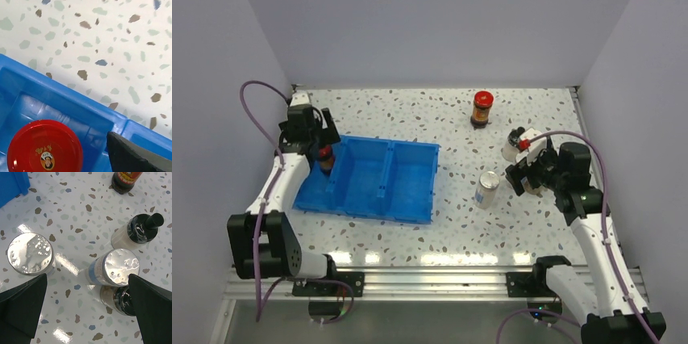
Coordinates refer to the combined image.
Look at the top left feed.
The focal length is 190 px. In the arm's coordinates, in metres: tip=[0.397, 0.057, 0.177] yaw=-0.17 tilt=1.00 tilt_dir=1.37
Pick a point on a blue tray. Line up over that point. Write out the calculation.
Blue tray: pixel (60, 89)
Spot straight below the gripper: (52, 135)
Error right in the picture ≈ 0.008 m
Error up in the picture ≈ 0.047 m
Picture right, in the arm's axes = (cos(yaw), sin(yaw)) = (cos(-0.17), sin(-0.17)) = (0.986, -0.169)
Picture up, in the arm's axes = (-sin(yaw), cos(yaw)) = (0.169, 0.986)
Move = error right × picture right + error up × picture up = 0.008 × (0.986, -0.169) + 0.047 × (0.169, 0.986) = (0.016, 0.045) m
Goal = tip + move = (0.397, 0.057) + (0.016, 0.045) = (0.413, 0.102) m
Distance to move = √(0.016² + 0.045²) = 0.048 m
Lined up before the move (within 0.02 m)? 0.048 ≥ 0.02, so no
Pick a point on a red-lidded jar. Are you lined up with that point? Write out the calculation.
Red-lidded jar: pixel (45, 158)
Spot straight below the gripper: (52, 135)
Error right in the picture ≈ -0.006 m
Error up in the picture ≈ -0.019 m
Picture right, in the arm's axes = (cos(yaw), sin(yaw)) = (cos(-0.17), sin(-0.17)) = (0.986, -0.169)
Picture up, in the arm's axes = (-sin(yaw), cos(yaw)) = (0.169, 0.986)
Move = error right × picture right + error up × picture up = -0.006 × (0.986, -0.169) + (-0.019) × (0.169, 0.986) = (-0.009, -0.018) m
Goal = tip + move = (0.397, 0.057) + (-0.009, -0.018) = (0.388, 0.039) m
Distance to move = √((-0.009)² + (-0.018)²) = 0.02012 m
Lined up (within 0.02 m)? 0.02012 ≥ 0.02, so no
